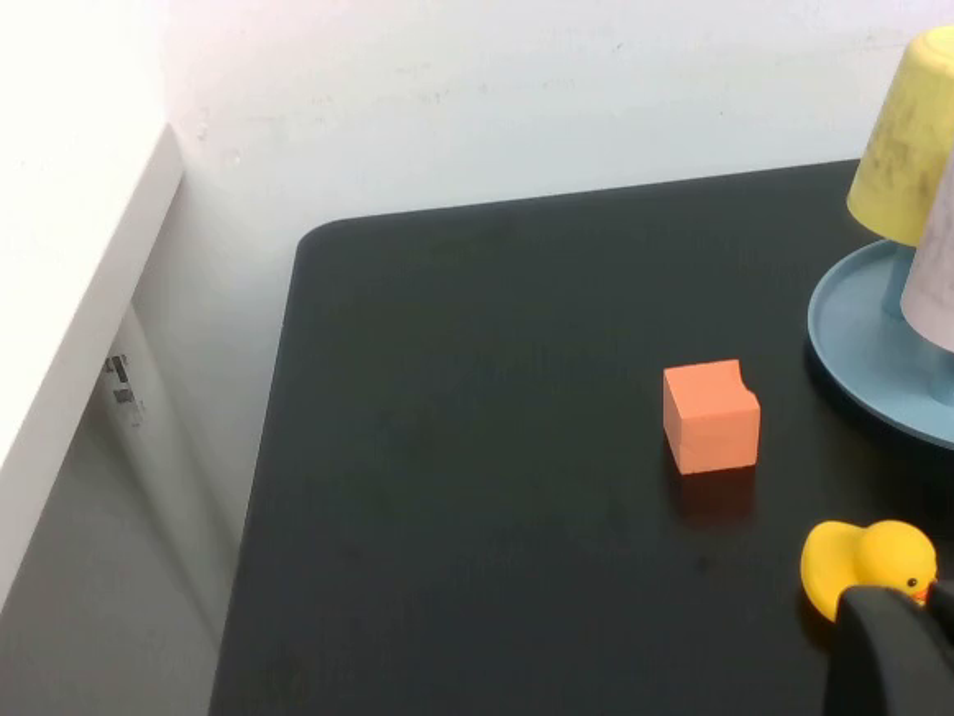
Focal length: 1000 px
The orange cube less wide than 10 centimetres?
yes
Tell me how far it is between the orange cube @ (710,406) and the rubber duck @ (889,554). Report lengths in centimeters.
Best guess: 11.9 centimetres.
